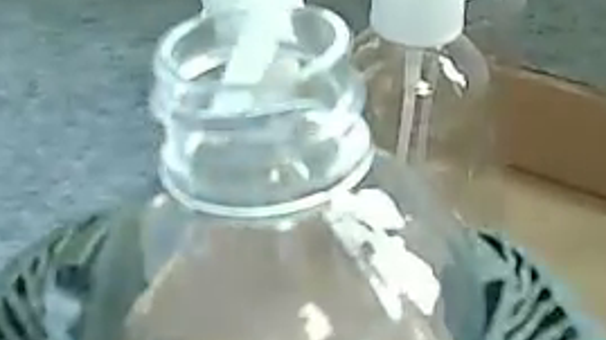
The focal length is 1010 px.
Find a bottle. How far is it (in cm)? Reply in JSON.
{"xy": [284, 316], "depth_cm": 9.9}
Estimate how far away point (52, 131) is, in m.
0.39
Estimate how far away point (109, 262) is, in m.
0.11
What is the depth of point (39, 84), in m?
0.42
